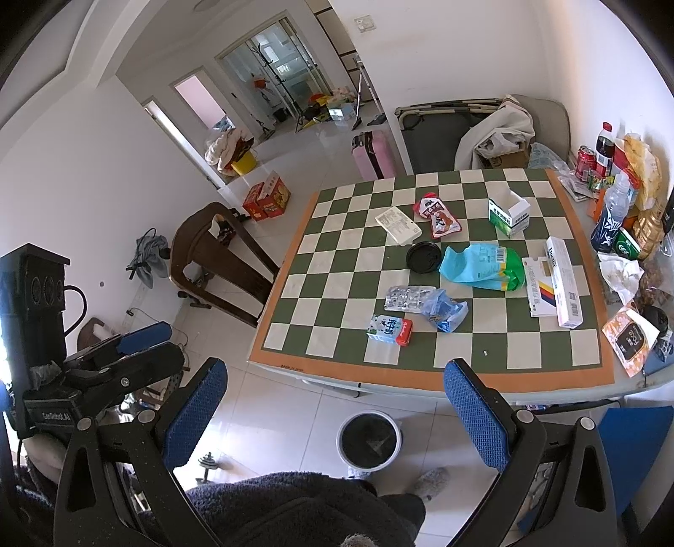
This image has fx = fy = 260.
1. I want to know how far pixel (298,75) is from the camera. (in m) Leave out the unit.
3.25
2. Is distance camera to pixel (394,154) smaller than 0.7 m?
No
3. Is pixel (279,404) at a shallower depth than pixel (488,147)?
No
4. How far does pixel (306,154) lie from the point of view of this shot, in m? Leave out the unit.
2.98
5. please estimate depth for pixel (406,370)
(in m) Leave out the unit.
0.48
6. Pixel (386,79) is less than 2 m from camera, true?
Yes
